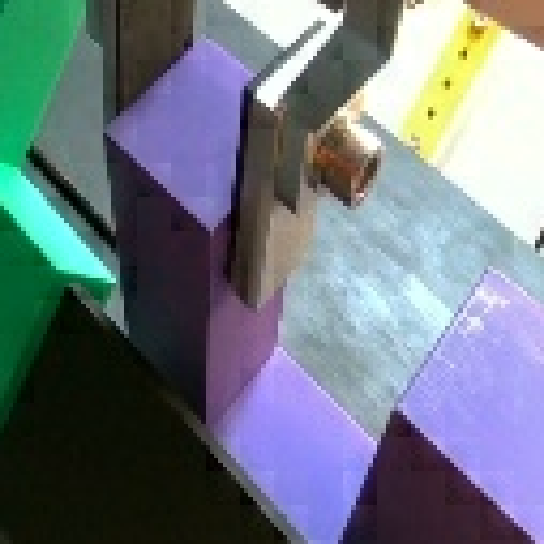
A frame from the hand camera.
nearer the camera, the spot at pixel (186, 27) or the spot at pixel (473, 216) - the spot at pixel (186, 27)
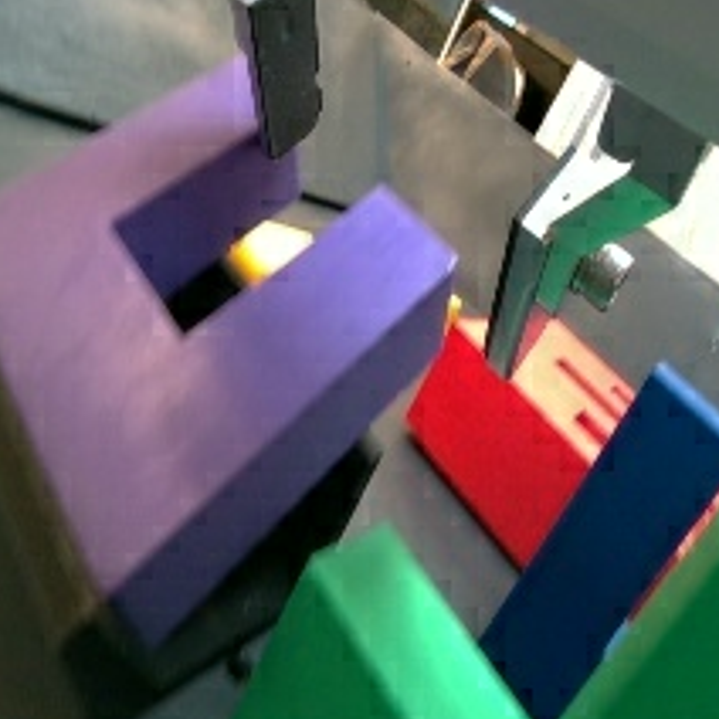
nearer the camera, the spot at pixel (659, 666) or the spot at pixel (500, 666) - the spot at pixel (659, 666)
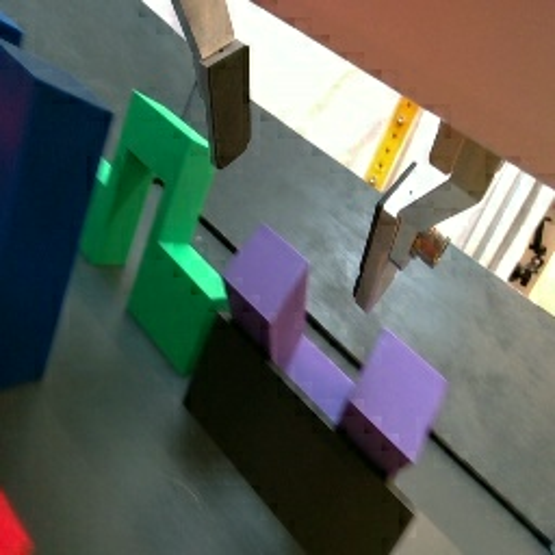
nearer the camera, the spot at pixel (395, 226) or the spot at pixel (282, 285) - the spot at pixel (395, 226)
